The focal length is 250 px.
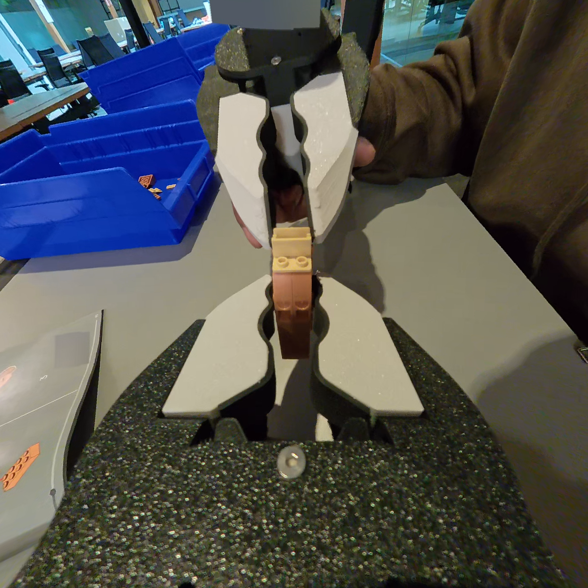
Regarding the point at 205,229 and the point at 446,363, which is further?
the point at 205,229

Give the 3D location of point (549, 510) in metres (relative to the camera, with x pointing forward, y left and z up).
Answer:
(0.123, -0.127, -0.108)

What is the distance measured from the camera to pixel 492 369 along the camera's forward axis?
0.167 meters

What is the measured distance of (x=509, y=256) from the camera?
0.770ft

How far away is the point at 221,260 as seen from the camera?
0.927 feet

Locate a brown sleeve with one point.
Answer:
[477,127]

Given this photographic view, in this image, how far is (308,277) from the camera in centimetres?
10.2

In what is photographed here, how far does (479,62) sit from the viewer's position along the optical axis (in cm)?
24.6

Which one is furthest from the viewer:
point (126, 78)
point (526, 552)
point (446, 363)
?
point (126, 78)

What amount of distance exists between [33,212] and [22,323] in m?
0.123

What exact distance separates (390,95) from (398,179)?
0.294 feet

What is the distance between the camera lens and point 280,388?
0.182 metres

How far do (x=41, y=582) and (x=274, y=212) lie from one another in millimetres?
120

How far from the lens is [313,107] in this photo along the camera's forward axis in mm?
122

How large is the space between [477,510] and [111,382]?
24.8 cm

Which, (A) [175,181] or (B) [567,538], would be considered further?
(A) [175,181]

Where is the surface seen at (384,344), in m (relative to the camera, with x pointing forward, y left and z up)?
(0.083, -0.030, -0.017)

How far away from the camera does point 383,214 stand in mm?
289

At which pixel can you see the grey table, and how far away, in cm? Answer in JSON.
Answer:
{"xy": [445, 254], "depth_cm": 23.6}
